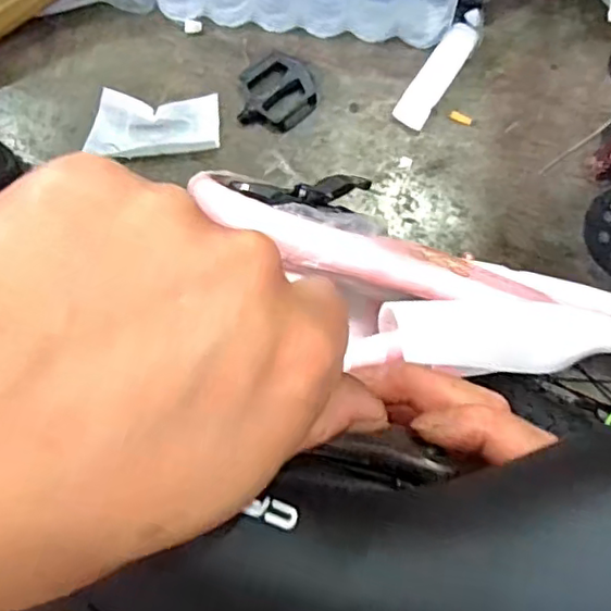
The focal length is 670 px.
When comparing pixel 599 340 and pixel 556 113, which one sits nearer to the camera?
pixel 599 340

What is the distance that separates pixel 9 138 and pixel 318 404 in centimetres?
80.6

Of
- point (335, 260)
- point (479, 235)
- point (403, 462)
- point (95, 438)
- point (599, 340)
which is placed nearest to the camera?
point (95, 438)

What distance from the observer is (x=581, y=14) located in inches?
33.72

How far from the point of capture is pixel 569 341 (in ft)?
1.34

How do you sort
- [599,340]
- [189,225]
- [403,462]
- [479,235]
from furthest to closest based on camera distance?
[479,235] > [599,340] > [403,462] > [189,225]

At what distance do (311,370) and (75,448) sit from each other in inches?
2.12

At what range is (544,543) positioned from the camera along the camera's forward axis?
19.0 cm

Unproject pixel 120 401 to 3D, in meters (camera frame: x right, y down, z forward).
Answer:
(-0.036, 0.018, 0.133)

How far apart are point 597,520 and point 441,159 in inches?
27.41

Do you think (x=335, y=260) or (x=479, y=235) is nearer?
(x=335, y=260)

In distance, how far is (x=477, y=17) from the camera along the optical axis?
33.27 inches

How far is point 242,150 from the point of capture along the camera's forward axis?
828 millimetres

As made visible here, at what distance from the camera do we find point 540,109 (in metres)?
0.86

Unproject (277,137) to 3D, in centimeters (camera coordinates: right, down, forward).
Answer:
(-3.6, -21.7, 83.8)

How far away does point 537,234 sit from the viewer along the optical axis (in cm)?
79.3

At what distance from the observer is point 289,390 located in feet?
0.50

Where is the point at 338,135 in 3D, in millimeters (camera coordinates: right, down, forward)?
(42, -218, 831)

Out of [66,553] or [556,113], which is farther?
[556,113]

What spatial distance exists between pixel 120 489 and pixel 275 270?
5.8 cm

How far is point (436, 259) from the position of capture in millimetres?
484
